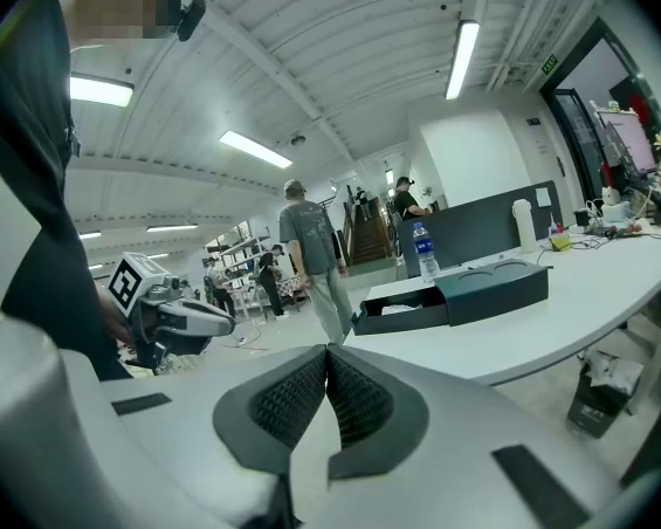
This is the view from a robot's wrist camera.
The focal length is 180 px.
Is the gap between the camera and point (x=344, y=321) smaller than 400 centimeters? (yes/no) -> Yes.
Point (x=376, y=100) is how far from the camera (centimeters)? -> 185.4 centimeters.
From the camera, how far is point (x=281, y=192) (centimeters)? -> 396.0 centimeters.
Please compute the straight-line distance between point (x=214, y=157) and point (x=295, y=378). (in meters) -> 3.114 meters.
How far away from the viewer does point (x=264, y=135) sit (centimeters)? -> 203.3 centimeters.
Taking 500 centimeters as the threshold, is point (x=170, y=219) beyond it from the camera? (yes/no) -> No.
